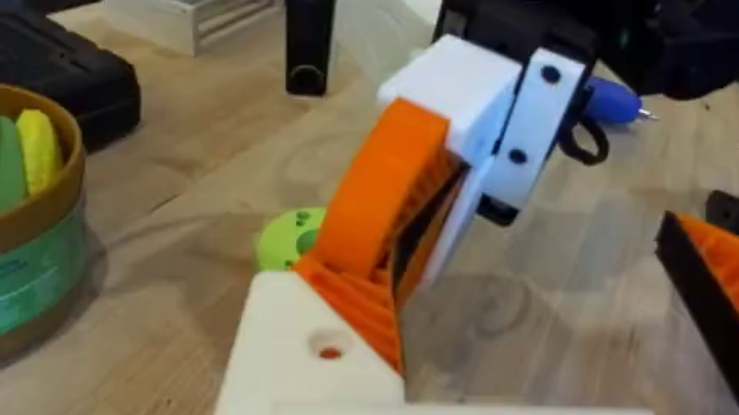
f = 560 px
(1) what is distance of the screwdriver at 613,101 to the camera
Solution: 60.9 centimetres
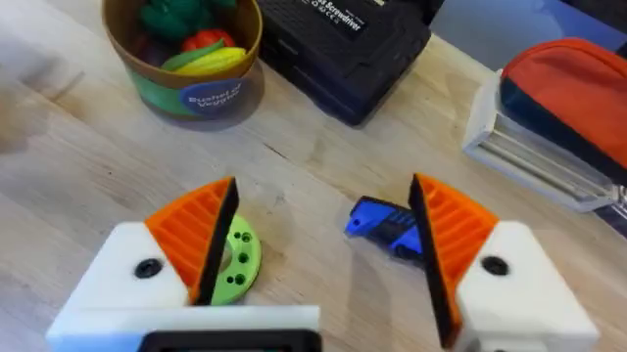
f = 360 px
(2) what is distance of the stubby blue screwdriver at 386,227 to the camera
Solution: 35.9 centimetres
